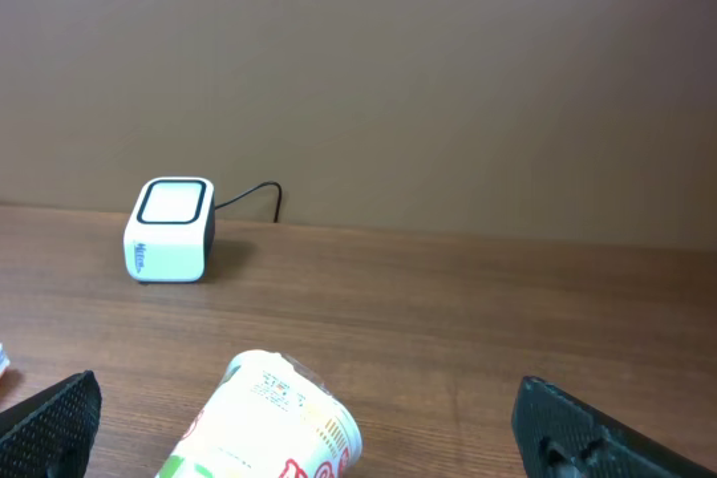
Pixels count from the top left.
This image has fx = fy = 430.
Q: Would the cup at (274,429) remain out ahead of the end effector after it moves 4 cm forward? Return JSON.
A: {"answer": true}
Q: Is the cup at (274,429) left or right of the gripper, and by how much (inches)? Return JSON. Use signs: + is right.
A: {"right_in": -0.7}
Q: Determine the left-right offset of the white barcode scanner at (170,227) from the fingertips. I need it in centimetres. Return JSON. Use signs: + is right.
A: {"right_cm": -15.5}
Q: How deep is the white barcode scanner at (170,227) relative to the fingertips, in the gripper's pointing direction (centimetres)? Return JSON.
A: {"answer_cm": 37.2}
